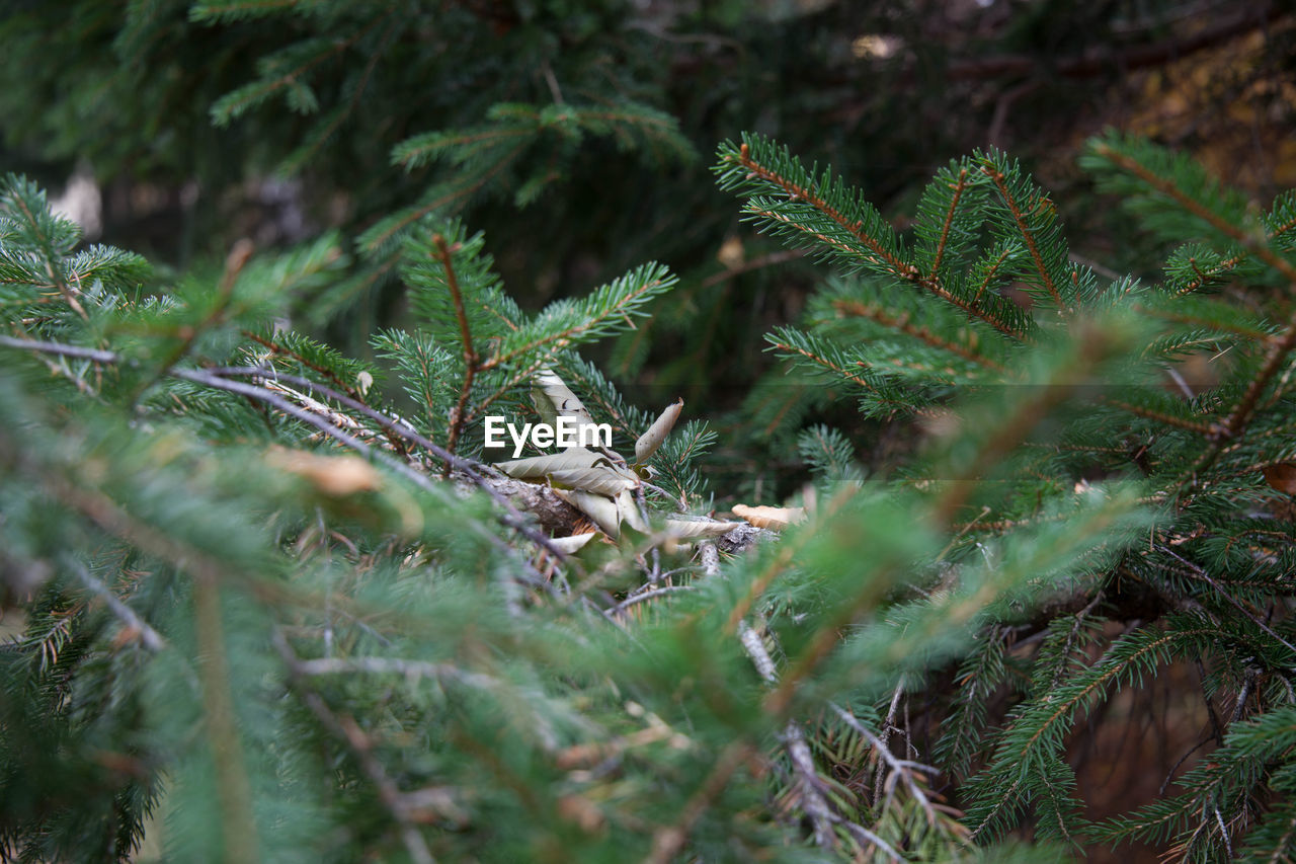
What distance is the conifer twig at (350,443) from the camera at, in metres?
0.324m.
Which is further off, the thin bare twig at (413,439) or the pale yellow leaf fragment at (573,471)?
The pale yellow leaf fragment.
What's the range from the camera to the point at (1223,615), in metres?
0.404m.
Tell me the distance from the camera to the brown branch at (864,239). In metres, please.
0.413m.
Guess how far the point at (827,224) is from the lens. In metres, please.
0.416m.
